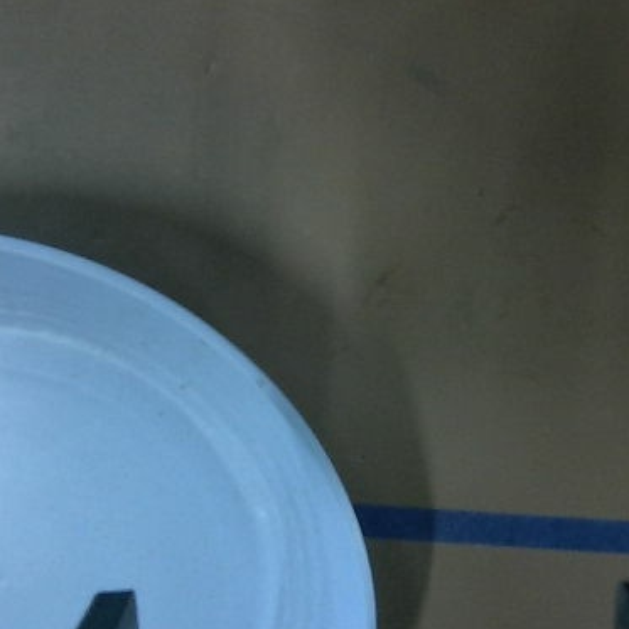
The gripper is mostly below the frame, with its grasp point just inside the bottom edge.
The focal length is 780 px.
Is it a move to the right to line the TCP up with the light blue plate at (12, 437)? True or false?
false
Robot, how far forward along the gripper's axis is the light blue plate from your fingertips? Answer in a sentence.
The along-axis distance from the fingertips to the light blue plate works out to 4.0 centimeters.
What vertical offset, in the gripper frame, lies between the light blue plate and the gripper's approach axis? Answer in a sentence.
To bring the jaws onto the light blue plate vertically in the wrist view, the gripper should travel 2.4 centimeters up.
